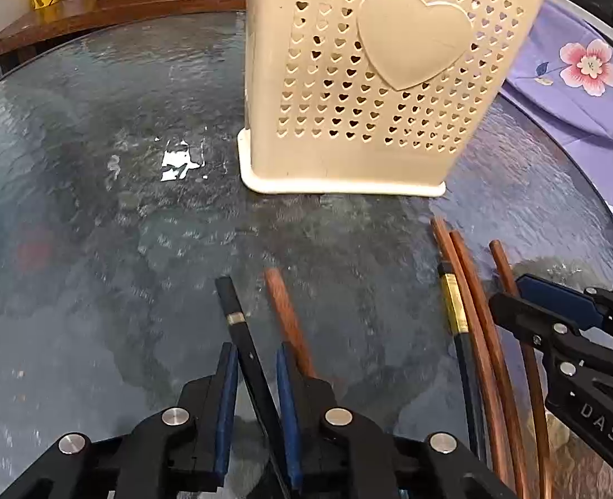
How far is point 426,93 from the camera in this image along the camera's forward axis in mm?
150

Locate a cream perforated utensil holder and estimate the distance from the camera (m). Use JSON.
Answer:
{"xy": [376, 57], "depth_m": 0.129}

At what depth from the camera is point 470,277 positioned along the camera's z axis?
171 mm

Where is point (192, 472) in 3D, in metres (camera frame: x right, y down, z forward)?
(-0.023, 0.048, 0.059)

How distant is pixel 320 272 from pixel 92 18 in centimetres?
67.7

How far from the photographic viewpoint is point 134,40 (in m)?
0.325

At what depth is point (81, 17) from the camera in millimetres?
438

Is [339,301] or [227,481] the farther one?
[339,301]

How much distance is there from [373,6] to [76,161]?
0.194 m

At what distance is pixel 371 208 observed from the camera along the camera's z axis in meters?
0.197

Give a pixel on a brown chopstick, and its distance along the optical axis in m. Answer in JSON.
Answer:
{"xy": [287, 324], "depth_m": 0.137}

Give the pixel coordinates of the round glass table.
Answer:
[47, 224]

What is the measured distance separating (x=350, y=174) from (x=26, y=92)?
12.89 inches

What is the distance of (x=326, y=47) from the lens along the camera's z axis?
0.403 ft

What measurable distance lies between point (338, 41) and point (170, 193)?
118mm

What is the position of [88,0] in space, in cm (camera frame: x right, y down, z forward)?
(-47.5, -59.9, 51.4)

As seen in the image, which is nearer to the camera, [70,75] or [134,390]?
[134,390]

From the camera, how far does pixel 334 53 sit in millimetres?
128

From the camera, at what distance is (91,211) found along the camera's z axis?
6.23 inches

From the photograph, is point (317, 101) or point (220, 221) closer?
point (317, 101)

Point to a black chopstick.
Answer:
(245, 346)
